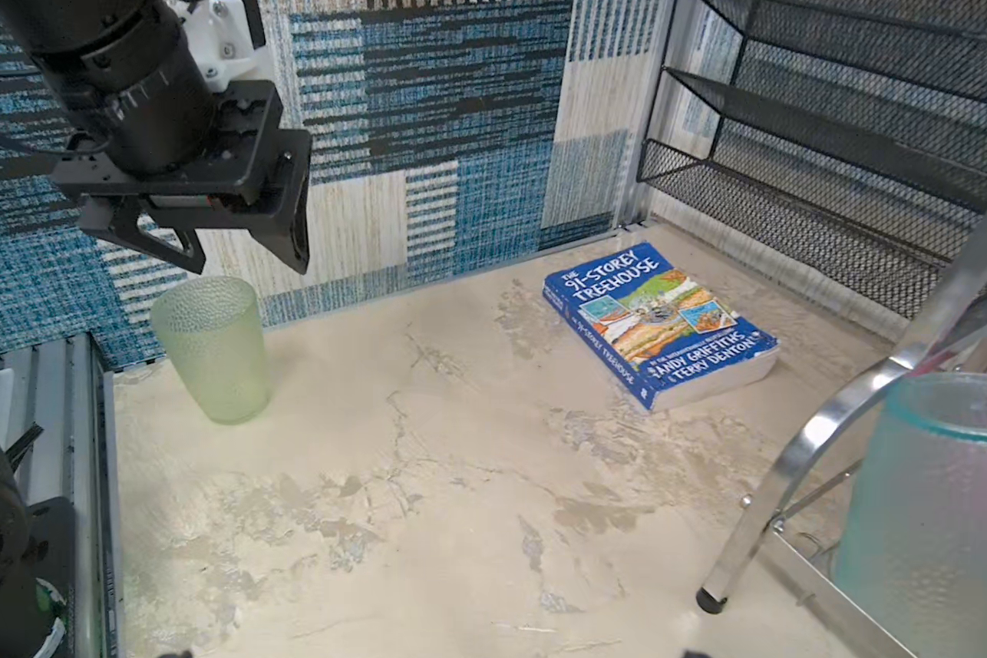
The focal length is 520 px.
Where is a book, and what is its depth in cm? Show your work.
Position in the image: (658, 323)
Endpoints: (572, 269), (726, 385)
Apparent size = sqrt((726 - 572)^2 + (385 - 269)^2) = 193 px
Real size: about 19.6 cm
Distance from the camera = focal length * real size / apparent size = 520 * 19.6 / 193 = 52.8 cm
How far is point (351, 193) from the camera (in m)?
0.581
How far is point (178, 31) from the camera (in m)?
0.213
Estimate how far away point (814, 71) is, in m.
0.538
